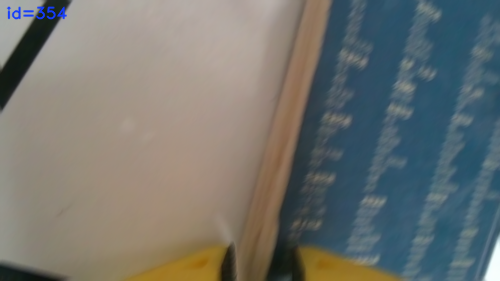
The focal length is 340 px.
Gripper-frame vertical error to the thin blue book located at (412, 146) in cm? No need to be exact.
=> up 2
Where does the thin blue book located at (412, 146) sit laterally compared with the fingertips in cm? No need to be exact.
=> right 5
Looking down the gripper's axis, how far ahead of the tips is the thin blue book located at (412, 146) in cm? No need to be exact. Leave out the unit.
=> 3
